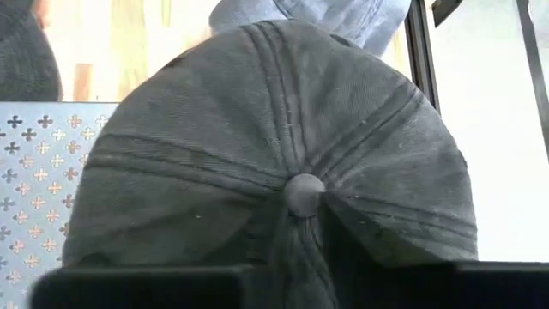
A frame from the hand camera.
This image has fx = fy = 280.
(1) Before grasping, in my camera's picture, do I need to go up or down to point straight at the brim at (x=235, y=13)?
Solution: Up.
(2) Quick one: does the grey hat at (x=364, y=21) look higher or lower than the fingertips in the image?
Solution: The grey hat at (x=364, y=21) is higher in the image.
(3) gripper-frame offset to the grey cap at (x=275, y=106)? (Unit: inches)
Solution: Estimate: 0.5 inches to the left, 1.5 inches up and 0.0 inches forward.
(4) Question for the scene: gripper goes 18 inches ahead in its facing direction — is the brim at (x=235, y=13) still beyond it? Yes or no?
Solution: no
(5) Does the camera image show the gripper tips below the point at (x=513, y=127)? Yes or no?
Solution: Yes.
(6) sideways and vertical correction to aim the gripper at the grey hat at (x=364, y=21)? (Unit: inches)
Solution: You'd go 3.3 inches to the right and 3.4 inches up.
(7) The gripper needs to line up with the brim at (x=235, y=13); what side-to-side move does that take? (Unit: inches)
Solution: Just about 2.3 inches to the left.
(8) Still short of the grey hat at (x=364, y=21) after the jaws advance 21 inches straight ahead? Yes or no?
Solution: no
